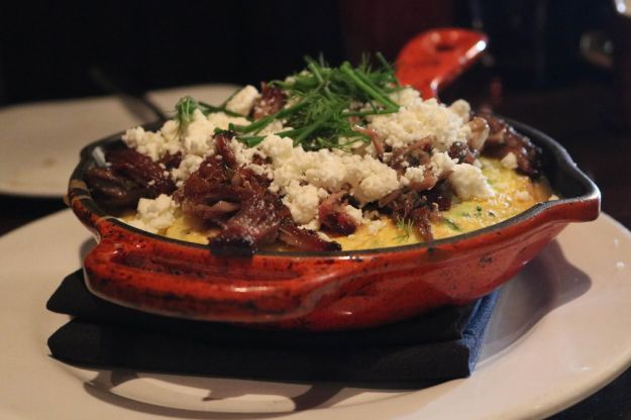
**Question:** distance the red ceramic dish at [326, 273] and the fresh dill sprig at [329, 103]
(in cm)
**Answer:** Approximately 11.0 centimetres.

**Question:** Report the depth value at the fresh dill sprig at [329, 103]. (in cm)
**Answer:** About 42.2 centimetres from the camera.

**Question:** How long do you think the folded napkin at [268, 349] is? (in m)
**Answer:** 0.150 metres end to end.

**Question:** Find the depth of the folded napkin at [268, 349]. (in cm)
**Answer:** Depth: 36.9 centimetres.

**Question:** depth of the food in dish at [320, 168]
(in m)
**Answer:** Around 0.377 metres.

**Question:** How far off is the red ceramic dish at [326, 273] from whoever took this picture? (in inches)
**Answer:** Depth: 13.0 inches.

